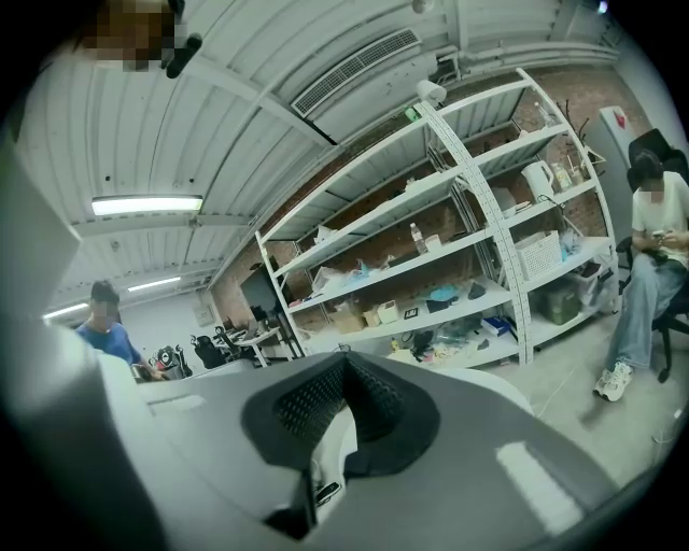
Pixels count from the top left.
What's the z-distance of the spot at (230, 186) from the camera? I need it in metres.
1.80 m
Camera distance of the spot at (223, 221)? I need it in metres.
2.24 m
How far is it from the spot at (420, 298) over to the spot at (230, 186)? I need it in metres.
2.65 m
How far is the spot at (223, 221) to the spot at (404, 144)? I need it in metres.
2.77 m
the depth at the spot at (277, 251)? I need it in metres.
2.49 m
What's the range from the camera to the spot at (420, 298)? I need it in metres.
1.18 m
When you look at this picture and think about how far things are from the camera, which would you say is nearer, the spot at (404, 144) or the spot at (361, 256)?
the spot at (404, 144)
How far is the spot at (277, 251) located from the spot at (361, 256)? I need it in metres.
1.46 m
